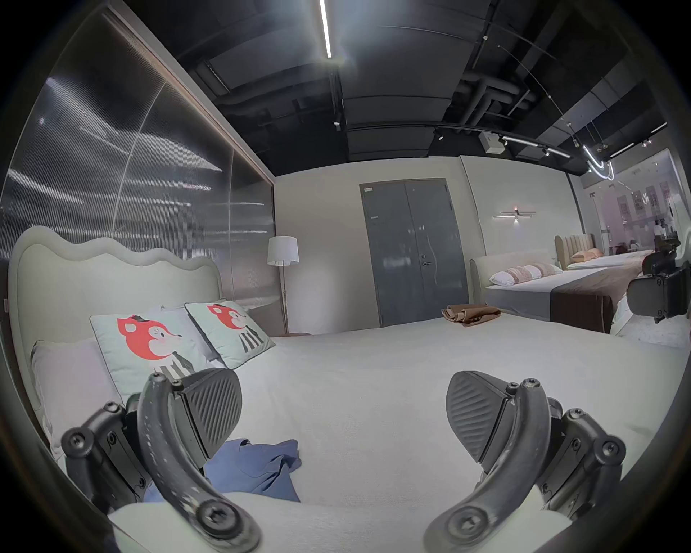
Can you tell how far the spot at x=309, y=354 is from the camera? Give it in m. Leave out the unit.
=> 0.95
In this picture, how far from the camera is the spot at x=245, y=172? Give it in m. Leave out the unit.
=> 2.20
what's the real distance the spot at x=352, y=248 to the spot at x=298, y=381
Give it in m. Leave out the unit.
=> 2.46
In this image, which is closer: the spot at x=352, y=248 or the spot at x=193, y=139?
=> spot at x=193, y=139
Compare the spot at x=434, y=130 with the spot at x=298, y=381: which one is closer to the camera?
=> spot at x=298, y=381
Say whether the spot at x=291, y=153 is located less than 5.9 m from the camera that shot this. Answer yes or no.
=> Yes.
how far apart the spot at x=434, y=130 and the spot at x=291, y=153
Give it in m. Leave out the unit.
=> 2.38
